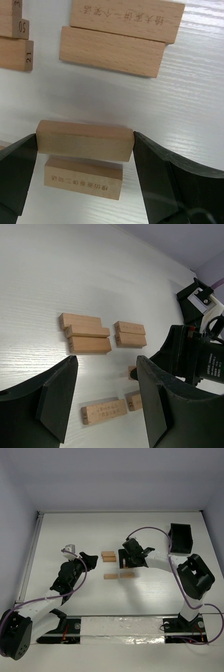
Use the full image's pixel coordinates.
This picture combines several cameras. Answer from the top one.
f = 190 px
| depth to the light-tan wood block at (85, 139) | 13.9 centimetres |
